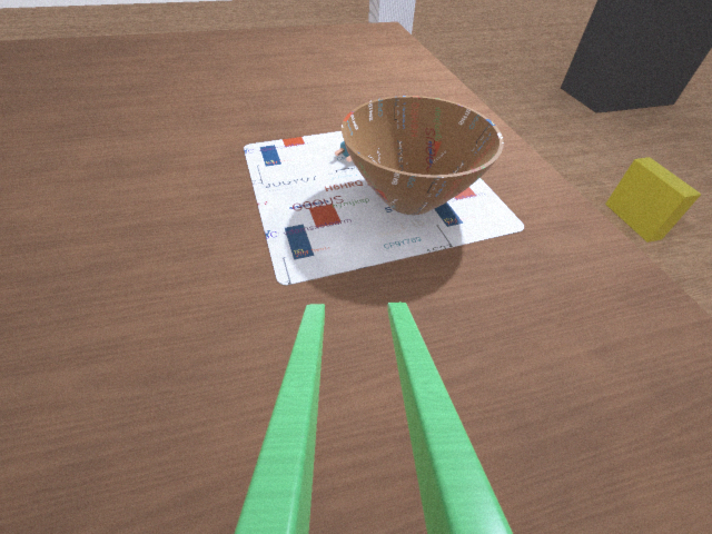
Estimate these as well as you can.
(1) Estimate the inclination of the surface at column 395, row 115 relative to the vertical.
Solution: 24°
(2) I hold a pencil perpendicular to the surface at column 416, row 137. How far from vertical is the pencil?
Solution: 58°
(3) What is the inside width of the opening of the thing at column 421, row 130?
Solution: 16.7 cm
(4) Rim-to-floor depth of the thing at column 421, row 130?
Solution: 9.0 cm
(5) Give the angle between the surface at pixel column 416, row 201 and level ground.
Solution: 57°
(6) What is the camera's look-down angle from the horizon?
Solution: 48°
